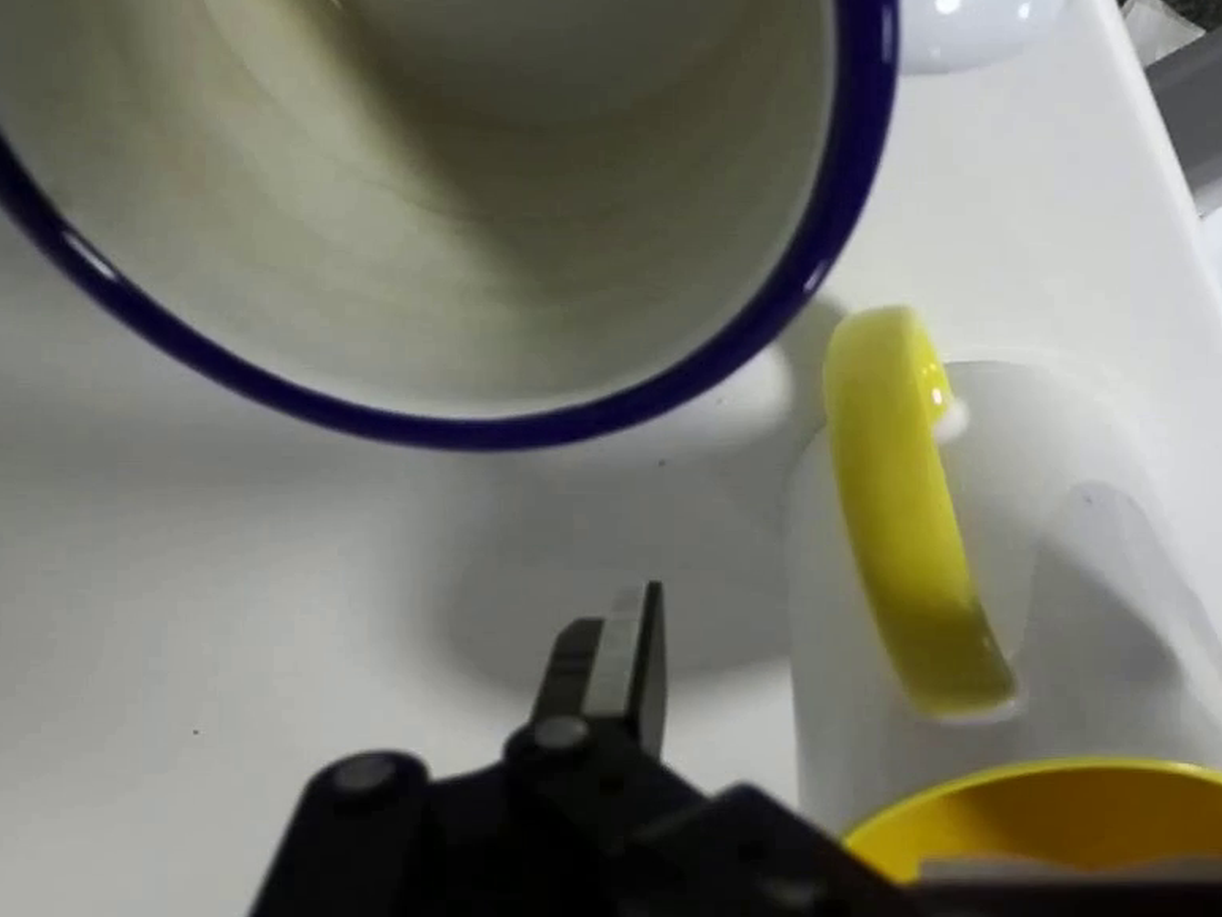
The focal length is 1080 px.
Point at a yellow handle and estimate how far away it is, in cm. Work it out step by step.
Pixel: (887, 396)
Endpoints: (847, 529), (952, 506)
Span in the image = √((952 - 847)² + (529 - 506)²) = 107 px
Real span ≈ 1.6 cm
Distance from the camera = focal length · real span / span in the image = 1080 · 1.6 / 107 = 16.1 cm
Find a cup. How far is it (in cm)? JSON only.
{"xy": [437, 154], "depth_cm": 17.6}
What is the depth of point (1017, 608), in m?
0.178
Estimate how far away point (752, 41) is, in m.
0.173
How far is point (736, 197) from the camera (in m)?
0.141
